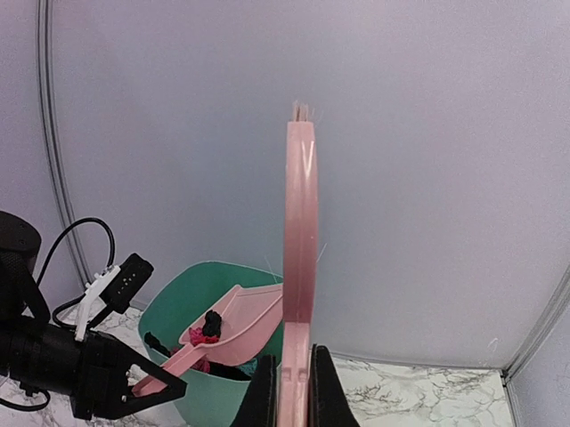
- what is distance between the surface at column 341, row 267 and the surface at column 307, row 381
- about 49.4 cm
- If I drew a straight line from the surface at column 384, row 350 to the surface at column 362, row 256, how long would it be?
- about 25.8 cm
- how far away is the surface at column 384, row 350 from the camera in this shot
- about 61.3 cm
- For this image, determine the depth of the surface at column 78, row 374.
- about 16.5 cm
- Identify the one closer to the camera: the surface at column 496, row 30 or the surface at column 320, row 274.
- the surface at column 496, row 30
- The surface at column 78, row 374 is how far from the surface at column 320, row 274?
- about 46.7 cm
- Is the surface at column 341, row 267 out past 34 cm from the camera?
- yes
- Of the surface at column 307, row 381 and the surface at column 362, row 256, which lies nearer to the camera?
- the surface at column 307, row 381
